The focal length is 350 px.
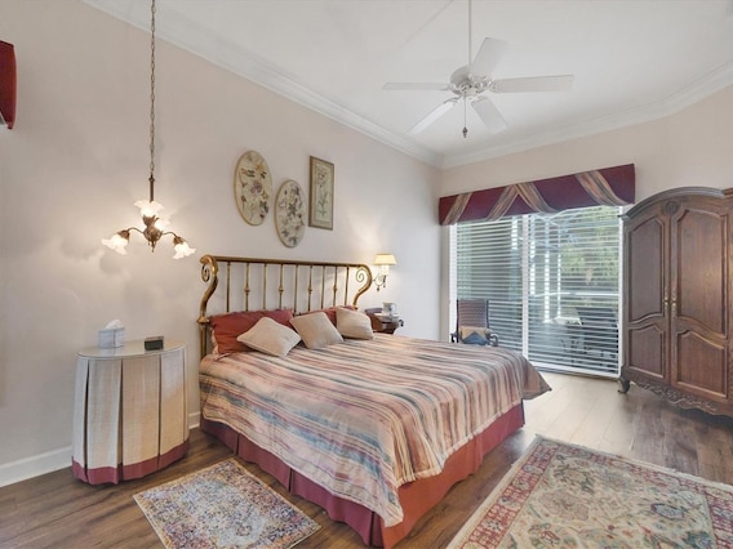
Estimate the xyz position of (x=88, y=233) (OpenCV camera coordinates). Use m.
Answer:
(-1.81, -0.27, 2.33)

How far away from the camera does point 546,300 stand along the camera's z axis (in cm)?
469

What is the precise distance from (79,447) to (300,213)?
242 centimetres

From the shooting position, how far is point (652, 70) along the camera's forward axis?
3.17 metres

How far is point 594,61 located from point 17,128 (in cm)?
424

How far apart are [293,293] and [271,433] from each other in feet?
5.66

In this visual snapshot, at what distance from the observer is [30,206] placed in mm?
2122

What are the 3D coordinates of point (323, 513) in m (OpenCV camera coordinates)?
(-0.22, 1.21, 1.79)

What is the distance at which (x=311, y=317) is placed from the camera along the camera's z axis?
125 inches

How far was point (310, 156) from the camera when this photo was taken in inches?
145

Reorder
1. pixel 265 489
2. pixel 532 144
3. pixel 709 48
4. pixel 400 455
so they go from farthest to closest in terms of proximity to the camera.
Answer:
1. pixel 532 144
2. pixel 709 48
3. pixel 265 489
4. pixel 400 455

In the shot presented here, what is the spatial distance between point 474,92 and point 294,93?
1.86m

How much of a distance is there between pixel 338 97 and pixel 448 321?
352cm

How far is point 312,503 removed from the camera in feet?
6.13

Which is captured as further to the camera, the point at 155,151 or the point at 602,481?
the point at 155,151

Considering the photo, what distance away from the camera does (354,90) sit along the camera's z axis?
362 centimetres

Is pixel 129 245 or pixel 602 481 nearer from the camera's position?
pixel 602 481

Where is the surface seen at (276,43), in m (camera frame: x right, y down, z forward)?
(-0.73, -1.88, 2.89)

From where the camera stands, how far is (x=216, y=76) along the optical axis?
116 inches

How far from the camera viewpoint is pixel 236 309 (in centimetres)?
309

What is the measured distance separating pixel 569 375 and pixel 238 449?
3.99 m

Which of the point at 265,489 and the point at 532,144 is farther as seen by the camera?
the point at 532,144

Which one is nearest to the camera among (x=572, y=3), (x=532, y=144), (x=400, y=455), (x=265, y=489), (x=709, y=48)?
(x=400, y=455)
